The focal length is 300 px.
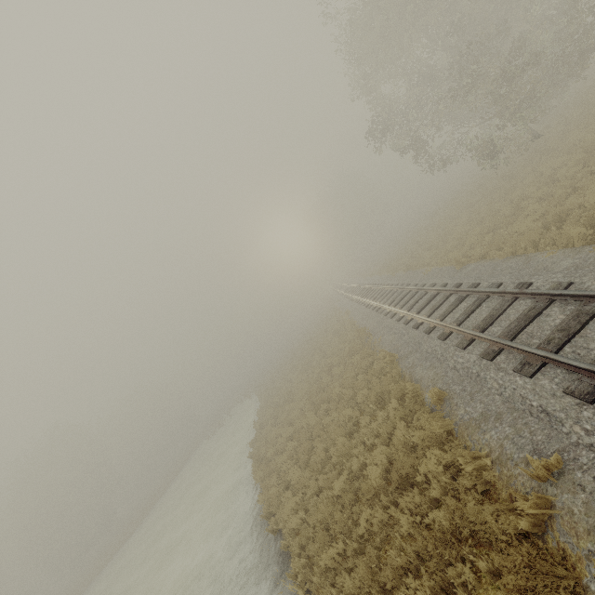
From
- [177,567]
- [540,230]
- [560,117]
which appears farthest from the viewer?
[560,117]

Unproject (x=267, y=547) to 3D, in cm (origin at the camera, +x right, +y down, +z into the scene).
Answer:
(-100, 825, 983)

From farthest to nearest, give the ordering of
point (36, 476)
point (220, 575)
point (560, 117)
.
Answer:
point (36, 476) > point (560, 117) > point (220, 575)

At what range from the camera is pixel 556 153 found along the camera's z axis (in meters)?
15.6

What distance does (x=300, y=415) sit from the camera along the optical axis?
16.3 meters

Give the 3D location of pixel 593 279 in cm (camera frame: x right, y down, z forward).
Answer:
(622, -38, 625)

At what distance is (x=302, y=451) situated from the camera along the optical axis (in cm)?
1196

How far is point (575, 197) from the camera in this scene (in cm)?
1041

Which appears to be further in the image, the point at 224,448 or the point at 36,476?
the point at 36,476

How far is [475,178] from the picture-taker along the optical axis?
28.9 metres

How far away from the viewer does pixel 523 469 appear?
4324mm

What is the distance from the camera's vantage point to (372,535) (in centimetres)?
669

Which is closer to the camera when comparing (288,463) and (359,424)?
(359,424)

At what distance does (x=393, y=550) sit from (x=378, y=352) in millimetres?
9308

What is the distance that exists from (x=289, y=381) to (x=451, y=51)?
27.0 metres

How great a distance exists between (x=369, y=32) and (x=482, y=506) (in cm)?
2749

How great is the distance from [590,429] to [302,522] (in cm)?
760

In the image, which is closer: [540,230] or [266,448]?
[540,230]

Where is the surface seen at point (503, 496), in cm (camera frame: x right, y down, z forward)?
(338, 327, 488)

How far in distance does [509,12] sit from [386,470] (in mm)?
28666

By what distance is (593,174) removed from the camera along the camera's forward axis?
11266mm

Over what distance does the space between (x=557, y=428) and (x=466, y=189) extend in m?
28.7
